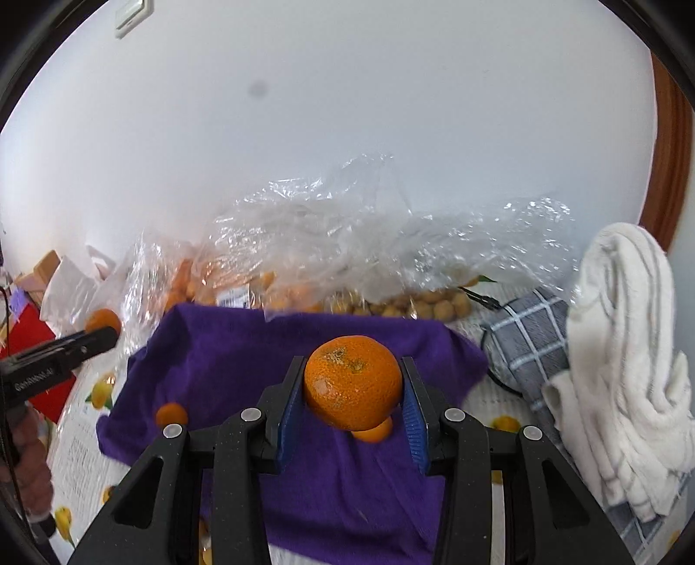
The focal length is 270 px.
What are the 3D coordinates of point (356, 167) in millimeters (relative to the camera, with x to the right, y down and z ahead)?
(4, -116, 222)

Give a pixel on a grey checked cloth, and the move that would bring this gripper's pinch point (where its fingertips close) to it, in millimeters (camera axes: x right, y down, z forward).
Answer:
(529,343), offset (160, 7, 72)

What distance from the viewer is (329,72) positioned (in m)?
0.212

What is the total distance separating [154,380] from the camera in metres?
0.239

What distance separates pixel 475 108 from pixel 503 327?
9.25 inches

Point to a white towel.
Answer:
(626, 347)

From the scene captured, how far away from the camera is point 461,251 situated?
21.1cm

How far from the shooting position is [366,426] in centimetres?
9.4

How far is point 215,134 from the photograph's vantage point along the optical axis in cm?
26.4

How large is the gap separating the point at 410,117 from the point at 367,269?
175 mm

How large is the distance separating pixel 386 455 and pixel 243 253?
264 millimetres

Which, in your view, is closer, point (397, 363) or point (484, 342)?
point (397, 363)

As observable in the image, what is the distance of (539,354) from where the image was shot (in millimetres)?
193

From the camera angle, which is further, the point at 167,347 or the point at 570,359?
the point at 167,347

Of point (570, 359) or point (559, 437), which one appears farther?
point (570, 359)

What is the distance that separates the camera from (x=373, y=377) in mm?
96

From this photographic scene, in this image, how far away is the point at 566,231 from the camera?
18.8cm

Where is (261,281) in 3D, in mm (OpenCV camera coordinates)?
(-106, -16, 298)

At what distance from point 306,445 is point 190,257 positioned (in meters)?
0.296
